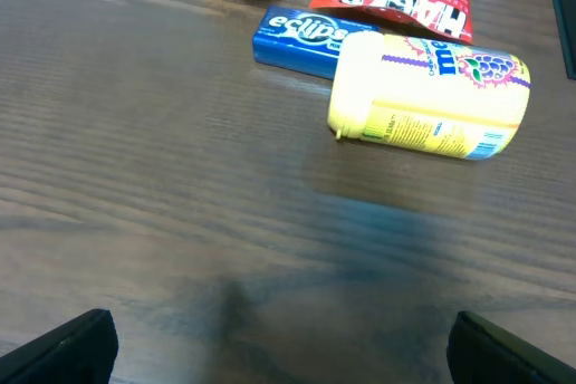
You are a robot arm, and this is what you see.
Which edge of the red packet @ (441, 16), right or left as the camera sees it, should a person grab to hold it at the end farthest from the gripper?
Right

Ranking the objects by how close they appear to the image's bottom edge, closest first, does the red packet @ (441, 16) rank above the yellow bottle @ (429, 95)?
No

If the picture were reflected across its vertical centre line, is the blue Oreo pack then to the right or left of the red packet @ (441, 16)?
Right

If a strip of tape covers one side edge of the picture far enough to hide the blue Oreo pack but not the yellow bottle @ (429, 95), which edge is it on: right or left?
Left

